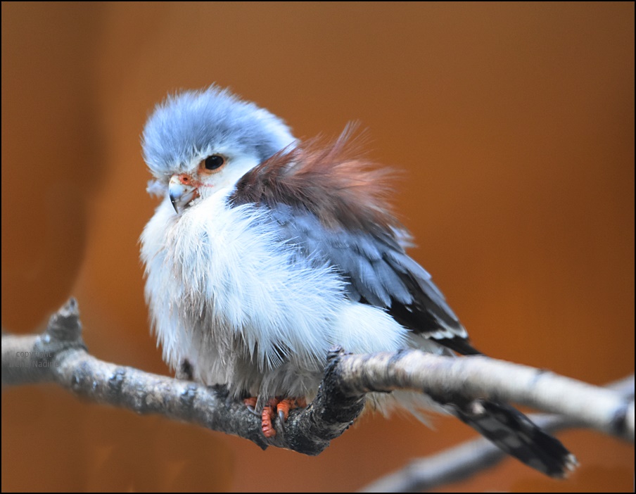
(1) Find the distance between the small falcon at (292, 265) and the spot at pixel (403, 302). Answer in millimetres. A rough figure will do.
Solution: 38
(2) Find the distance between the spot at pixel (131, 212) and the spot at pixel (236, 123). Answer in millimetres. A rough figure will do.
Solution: 69
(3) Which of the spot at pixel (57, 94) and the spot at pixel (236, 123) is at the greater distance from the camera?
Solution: spot at pixel (57, 94)
